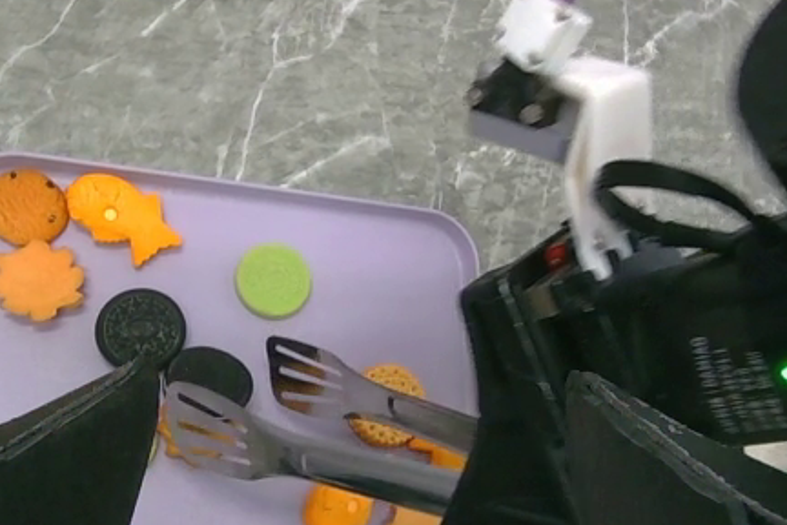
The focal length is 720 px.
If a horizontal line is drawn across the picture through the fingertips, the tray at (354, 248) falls above it.
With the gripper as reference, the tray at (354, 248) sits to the left.
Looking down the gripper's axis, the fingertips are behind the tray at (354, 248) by 22.8cm.
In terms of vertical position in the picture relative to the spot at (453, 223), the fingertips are further down.
